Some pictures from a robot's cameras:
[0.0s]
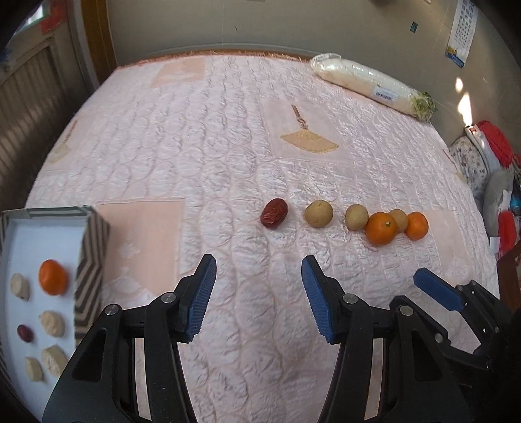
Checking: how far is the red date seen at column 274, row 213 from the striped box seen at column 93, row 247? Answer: Approximately 15.6 cm
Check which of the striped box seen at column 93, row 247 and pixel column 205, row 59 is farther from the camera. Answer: Pixel column 205, row 59
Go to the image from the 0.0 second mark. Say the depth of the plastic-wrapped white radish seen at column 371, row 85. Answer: Approximately 29.4 cm
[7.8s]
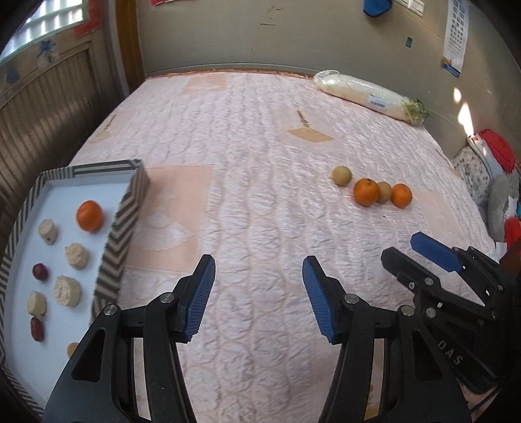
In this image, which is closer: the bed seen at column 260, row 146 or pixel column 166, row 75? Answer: The bed seen at column 260, row 146
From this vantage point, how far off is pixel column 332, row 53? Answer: Approximately 52.2 cm
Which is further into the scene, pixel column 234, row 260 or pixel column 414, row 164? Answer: Pixel column 414, row 164
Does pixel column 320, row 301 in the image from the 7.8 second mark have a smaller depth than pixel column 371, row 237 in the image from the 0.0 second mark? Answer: Yes
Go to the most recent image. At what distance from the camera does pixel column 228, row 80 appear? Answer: Approximately 41.8 cm
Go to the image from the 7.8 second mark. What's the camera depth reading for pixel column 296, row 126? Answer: Approximately 30.7 cm
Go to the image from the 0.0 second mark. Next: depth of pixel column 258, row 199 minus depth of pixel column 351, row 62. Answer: Approximately -10.2 cm
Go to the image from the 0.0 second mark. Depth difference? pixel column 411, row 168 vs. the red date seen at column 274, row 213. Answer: Approximately 8.1 cm
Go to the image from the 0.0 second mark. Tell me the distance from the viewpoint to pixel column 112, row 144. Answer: Approximately 20.3 cm
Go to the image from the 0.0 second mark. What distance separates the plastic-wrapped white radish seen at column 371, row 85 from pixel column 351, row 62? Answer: Approximately 6.3 cm
